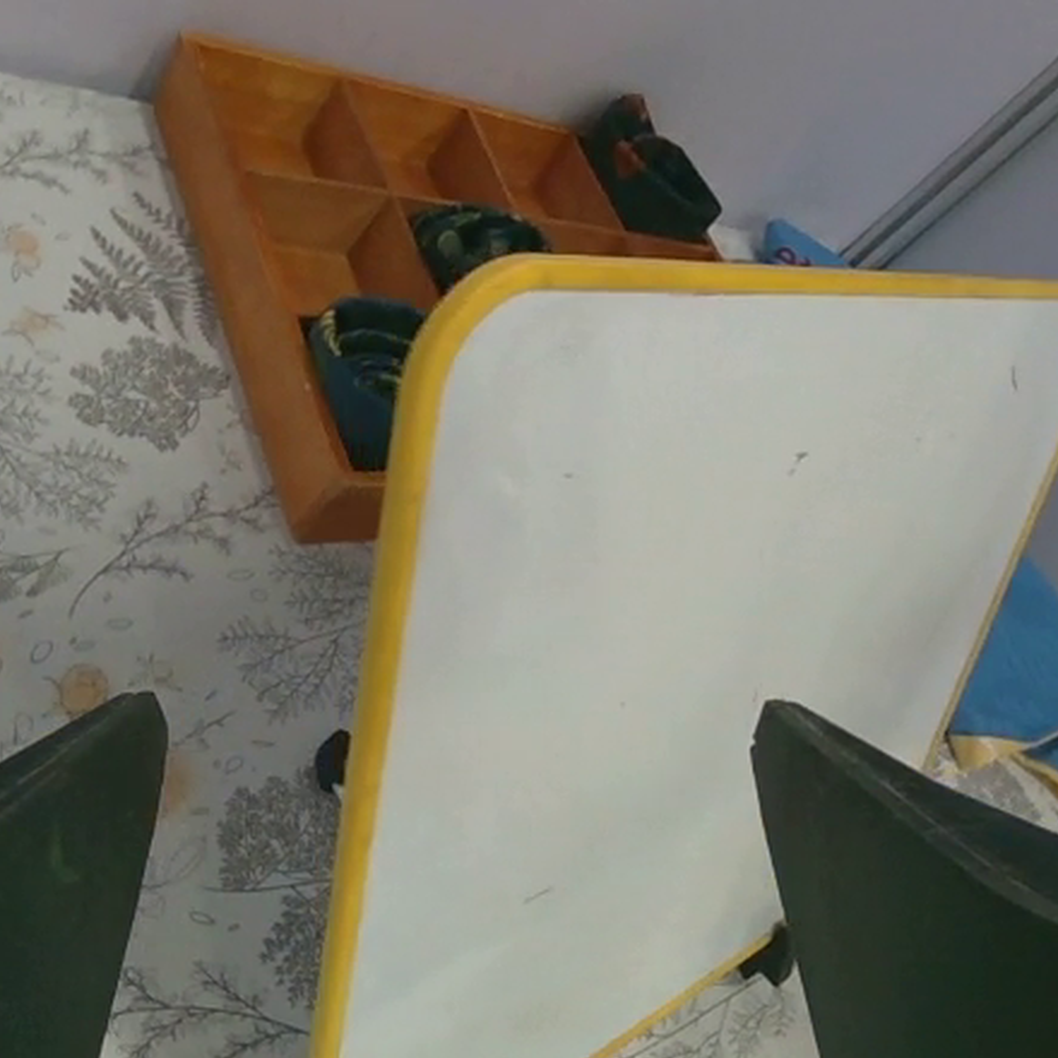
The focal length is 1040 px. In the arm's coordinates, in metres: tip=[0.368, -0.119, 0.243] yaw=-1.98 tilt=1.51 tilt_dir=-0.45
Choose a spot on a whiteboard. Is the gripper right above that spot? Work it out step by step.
Whiteboard: at (724, 486)
Where the gripper would land: (82, 1036)
Offset right in the picture ≈ 0.088 m
Offset up in the picture ≈ 0.103 m
Picture right, in the arm's axes = (cos(yaw), sin(yaw)) = (cos(-1.98), sin(-1.98)) = (-0.398, -0.917)
Picture up, in the arm's axes = (-sin(yaw), cos(yaw)) = (0.917, -0.398)
Move = offset right × picture right + offset up × picture up = 0.088 × (-0.398, -0.917) + 0.103 × (0.917, -0.398) = (0.059, -0.122) m
Target = tip + move = (0.368, -0.119) + (0.059, -0.122) = (0.427, -0.241) m
Distance to move = √(0.059² + (-0.122)²) = 0.136 m
Lined up (within 0.02 m)? 0.136 ≥ 0.02, so no
